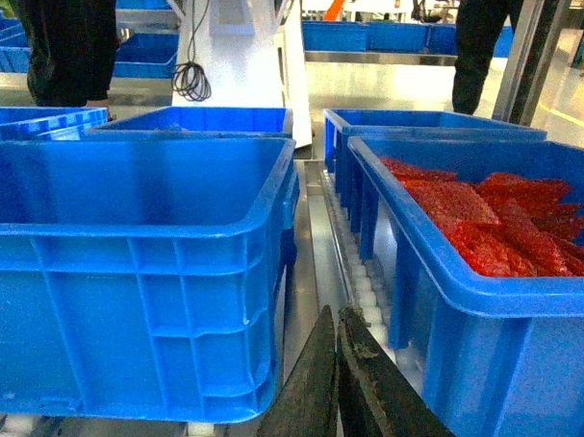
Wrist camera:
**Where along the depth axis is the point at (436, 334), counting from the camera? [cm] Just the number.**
24.8

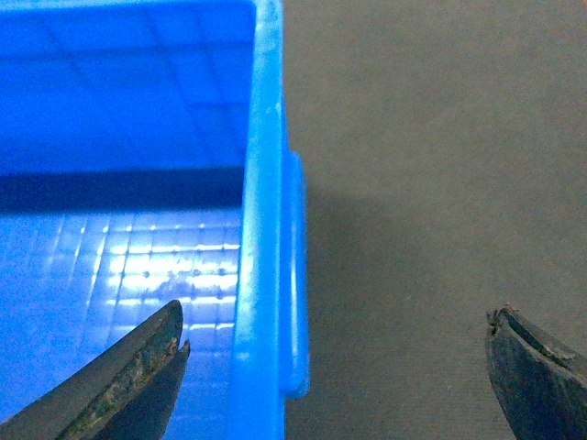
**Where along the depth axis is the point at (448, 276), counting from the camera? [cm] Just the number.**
27.9

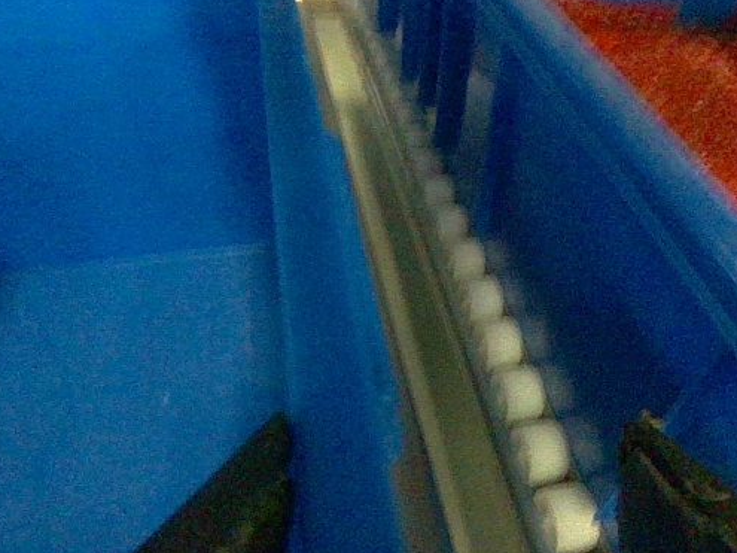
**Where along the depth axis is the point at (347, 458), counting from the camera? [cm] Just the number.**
8.4

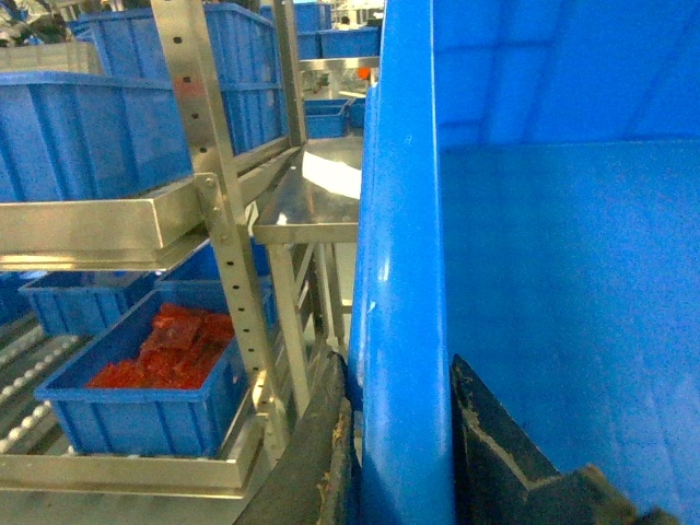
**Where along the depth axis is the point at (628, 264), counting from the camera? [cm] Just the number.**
25.2

